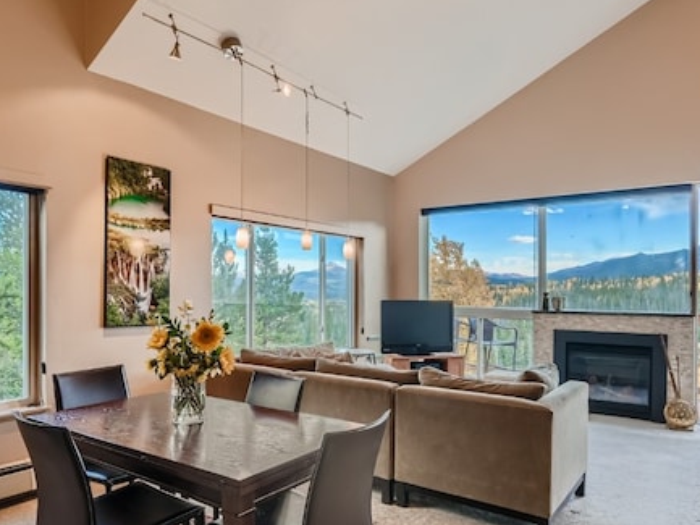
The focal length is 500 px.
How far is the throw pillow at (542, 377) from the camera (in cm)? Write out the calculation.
Endpoints: (519, 377), (559, 377)
True span ≈ 25.1 cm
Span in pixels = 559 - 519 = 40 px
Distance from the camera = focal length · true span / span in pixels = 500 · 25.1 / 40 = 313.8 cm
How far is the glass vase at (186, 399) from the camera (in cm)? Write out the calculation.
Endpoints: (186, 378), (186, 426)
True span ≈ 22.6 cm
Span in pixels = 426 - 378 = 48 px
Distance from the camera = focal length · true span / span in pixels = 500 · 22.6 / 48 = 235.4 cm
